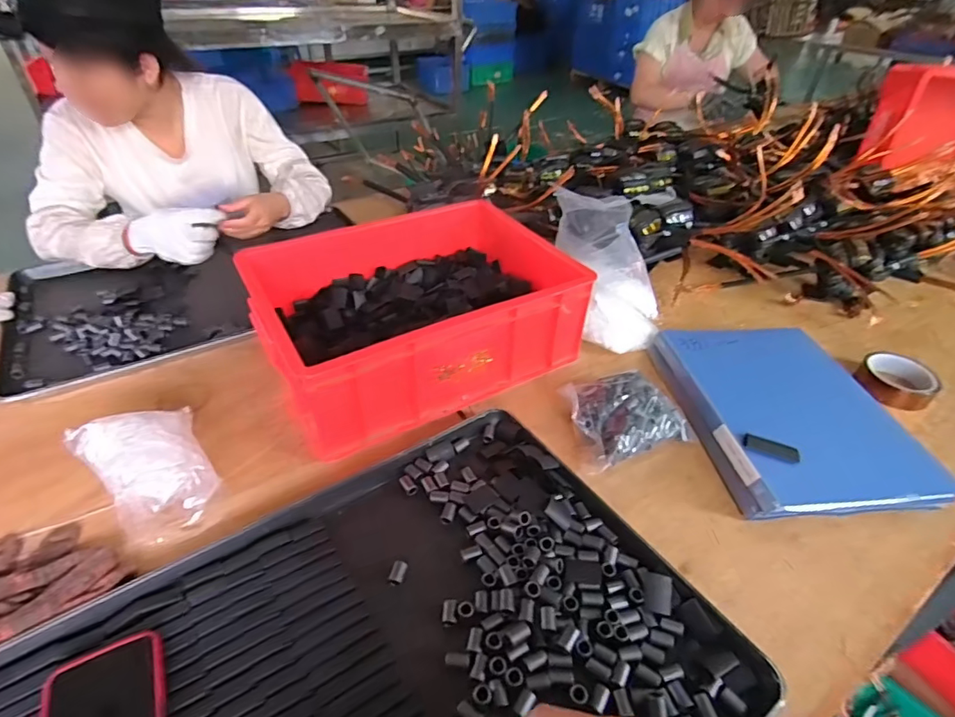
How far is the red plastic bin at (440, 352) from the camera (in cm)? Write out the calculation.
Edges: (287, 398), (594, 273)
Actual size ≈ 47.2 cm
Apparent size = √((594 - 287)² + (398 - 273)²) = 331 px
Focal length ≈ 510 px
Depth = focal length × actual size / apparent size = 510 × 47.2 / 331 = 72.7 cm
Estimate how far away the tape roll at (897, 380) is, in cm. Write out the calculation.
Edges: (863, 358), (931, 402)
Actual size ≈ 11.7 cm
Apparent size = √((931 - 863)² + (402 - 358)²) = 81 px
Depth = focal length × actual size / apparent size = 510 × 11.7 / 81 = 73.7 cm
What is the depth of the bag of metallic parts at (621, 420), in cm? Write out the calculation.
Edges: (577, 430), (672, 400)
Actual size ≈ 12.5 cm
Apparent size = √((672 - 577)² + (430 - 400)²) = 100 px
Depth = focal length × actual size / apparent size = 510 × 12.5 / 100 = 63.8 cm
